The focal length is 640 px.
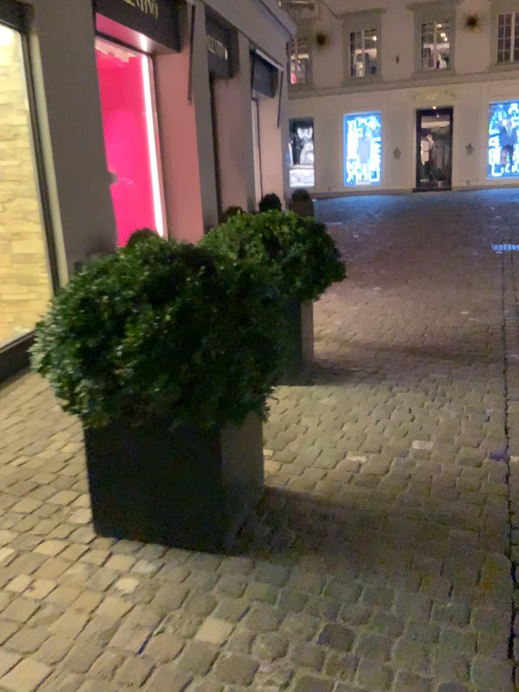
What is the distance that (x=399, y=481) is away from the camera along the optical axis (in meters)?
2.60

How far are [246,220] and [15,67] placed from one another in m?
2.14

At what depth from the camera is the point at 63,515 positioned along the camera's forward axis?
240 cm

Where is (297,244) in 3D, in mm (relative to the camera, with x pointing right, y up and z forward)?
(210, 557, 3531)

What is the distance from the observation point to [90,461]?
85.8 inches

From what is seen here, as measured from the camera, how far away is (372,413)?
3307 mm

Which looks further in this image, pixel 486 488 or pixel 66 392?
pixel 486 488

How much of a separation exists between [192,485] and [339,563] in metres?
0.54

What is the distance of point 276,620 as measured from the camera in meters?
1.85

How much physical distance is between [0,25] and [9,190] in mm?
1081

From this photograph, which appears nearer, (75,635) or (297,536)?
(75,635)

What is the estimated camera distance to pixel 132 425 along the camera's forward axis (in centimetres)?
206

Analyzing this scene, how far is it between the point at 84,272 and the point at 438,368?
8.14 feet

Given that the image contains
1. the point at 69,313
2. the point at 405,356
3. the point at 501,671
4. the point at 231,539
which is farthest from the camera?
the point at 405,356

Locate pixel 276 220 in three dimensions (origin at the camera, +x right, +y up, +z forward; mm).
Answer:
(97, 715, 3655)

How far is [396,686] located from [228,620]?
49 centimetres

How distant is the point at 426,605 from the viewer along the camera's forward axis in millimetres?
1895

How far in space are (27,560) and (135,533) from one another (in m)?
0.36

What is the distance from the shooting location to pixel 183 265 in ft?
6.78

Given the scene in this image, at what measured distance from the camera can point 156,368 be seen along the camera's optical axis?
6.08ft

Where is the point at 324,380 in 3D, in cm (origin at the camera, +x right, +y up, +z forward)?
(38, -20, 380)

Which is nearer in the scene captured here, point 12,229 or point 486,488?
point 486,488

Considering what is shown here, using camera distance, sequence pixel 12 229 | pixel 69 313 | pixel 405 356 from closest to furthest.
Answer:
pixel 69 313 < pixel 405 356 < pixel 12 229
